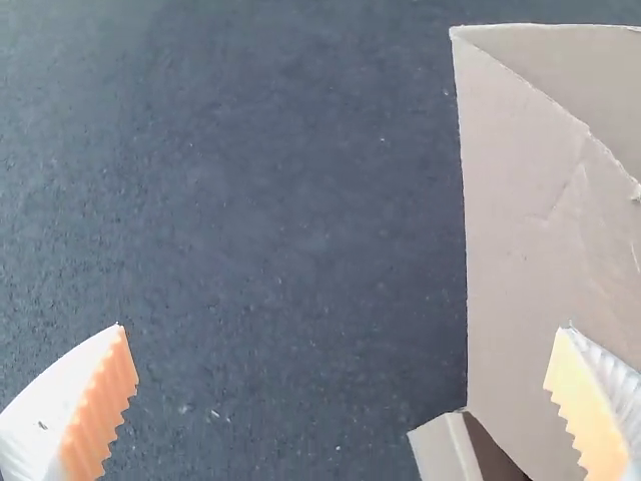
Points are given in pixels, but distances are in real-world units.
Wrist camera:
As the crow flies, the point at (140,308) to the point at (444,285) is 16.5 centimetres.
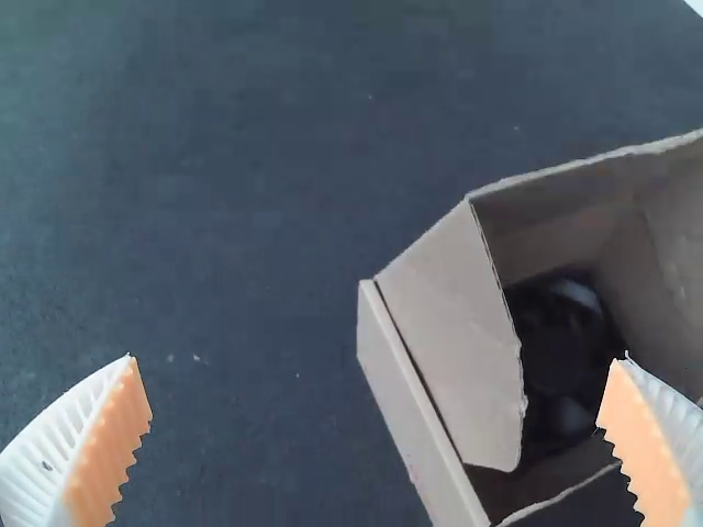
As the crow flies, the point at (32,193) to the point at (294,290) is 23.9 centimetres.
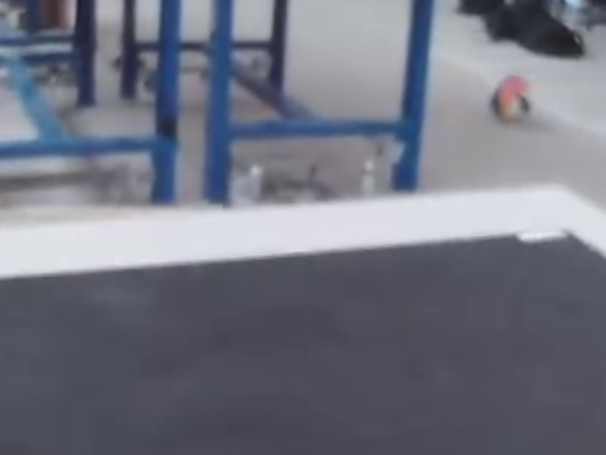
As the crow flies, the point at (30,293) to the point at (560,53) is 612.7 centimetres.
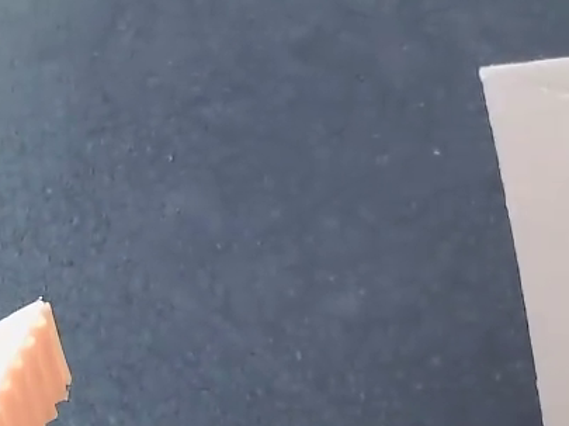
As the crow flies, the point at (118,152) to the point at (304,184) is 8.6 centimetres.
